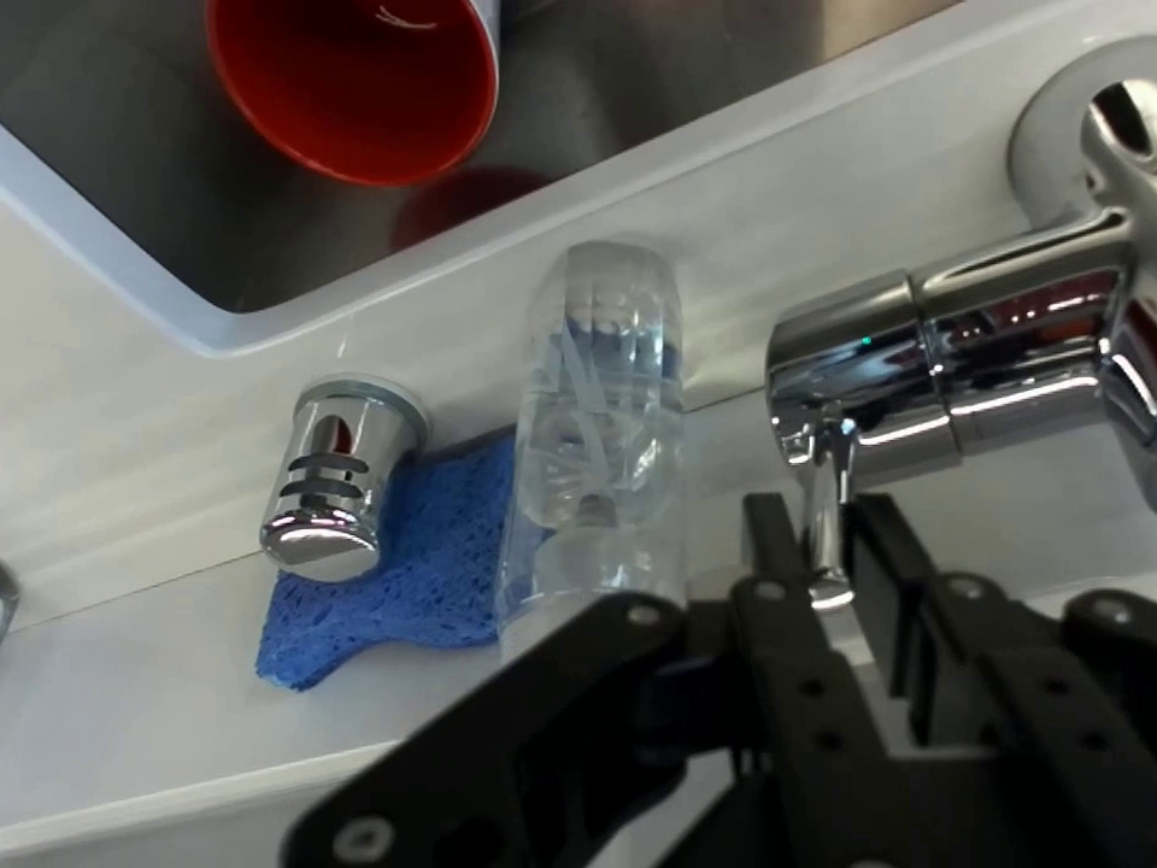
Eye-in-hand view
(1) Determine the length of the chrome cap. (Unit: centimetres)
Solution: approximately 6.9 centimetres
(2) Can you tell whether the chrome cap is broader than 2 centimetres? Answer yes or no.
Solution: yes
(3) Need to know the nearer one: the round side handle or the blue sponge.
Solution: the round side handle
